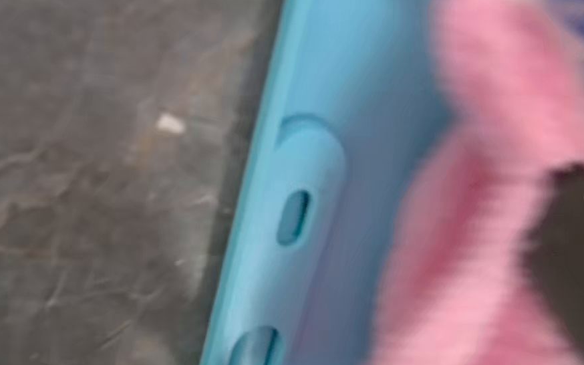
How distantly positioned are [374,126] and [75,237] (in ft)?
0.17

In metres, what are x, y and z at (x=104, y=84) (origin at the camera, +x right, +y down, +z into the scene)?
(-0.026, -0.013, 0.060)

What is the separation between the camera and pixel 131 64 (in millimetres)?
61

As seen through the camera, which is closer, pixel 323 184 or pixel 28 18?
pixel 28 18

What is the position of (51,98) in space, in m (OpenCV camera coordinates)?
(-0.032, -0.011, 0.057)

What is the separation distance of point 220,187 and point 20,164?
30 mm

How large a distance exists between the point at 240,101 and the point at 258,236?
21 millimetres

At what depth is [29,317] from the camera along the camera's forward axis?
2.47 inches

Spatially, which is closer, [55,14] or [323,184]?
[55,14]

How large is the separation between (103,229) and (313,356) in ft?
0.16

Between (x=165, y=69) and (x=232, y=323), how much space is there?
0.139 feet

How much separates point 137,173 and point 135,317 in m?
0.02

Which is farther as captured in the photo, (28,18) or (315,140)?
(315,140)

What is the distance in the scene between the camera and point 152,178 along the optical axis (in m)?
0.07

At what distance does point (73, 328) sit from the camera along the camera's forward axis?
0.07 meters

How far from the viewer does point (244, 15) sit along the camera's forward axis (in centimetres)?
6.6

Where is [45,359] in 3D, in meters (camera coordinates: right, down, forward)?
(-0.041, 0.027, 0.066)

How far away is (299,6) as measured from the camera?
0.07 meters

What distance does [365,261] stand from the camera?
9.0cm

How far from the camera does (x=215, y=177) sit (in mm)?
71

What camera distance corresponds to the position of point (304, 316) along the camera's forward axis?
87 mm
